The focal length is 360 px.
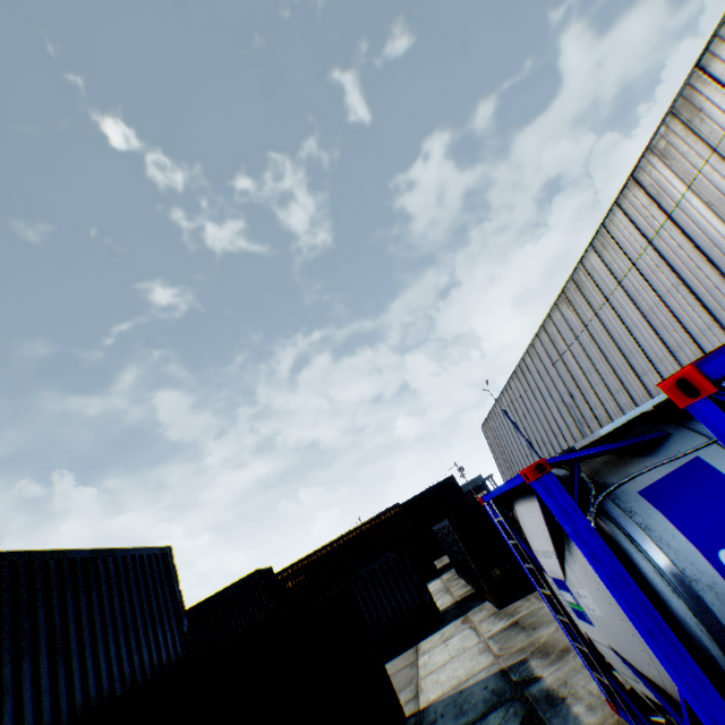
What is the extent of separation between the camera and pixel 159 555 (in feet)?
31.9

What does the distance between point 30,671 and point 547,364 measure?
103 ft

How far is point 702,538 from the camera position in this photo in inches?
126

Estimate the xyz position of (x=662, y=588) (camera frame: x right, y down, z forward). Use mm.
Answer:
(2538, 1914, 3070)

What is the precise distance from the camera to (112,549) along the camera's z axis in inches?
328

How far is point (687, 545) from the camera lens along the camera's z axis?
3.19 m

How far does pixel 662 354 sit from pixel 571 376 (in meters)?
8.54

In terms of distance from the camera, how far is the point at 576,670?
618 centimetres

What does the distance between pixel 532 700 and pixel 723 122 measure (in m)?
18.1

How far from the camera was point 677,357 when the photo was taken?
55.7 ft

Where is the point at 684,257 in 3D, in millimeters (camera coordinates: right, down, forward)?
(13593, -4419, 15289)

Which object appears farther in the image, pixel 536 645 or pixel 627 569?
pixel 536 645

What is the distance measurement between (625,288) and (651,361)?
4.01m

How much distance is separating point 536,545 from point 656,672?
4.88 ft

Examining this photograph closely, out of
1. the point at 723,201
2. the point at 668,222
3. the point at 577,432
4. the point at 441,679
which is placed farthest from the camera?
the point at 577,432

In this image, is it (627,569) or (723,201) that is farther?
(723,201)

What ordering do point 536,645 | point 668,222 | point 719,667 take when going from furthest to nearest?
point 668,222 > point 536,645 > point 719,667

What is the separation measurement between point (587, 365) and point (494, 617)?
1862 centimetres

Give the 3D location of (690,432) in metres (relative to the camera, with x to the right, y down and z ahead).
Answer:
(3.46, 0.73, 3.82)

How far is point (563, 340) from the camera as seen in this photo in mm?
25938

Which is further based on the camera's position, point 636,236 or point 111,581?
point 636,236

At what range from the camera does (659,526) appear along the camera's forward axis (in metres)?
3.31

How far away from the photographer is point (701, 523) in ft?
10.7
